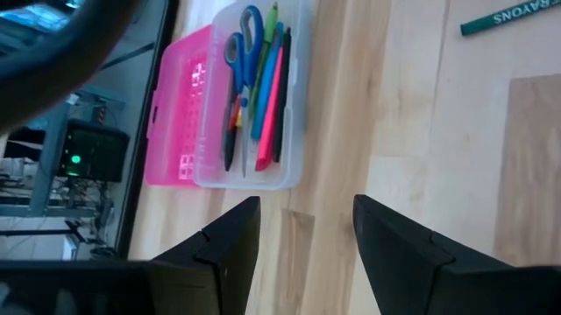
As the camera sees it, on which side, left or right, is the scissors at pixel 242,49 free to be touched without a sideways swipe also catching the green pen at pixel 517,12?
left
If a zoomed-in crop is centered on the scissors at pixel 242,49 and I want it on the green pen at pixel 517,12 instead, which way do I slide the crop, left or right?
right
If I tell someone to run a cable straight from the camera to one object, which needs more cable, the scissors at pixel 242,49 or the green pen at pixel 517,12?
the scissors
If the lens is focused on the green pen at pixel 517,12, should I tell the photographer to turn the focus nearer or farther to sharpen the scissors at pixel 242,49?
farther
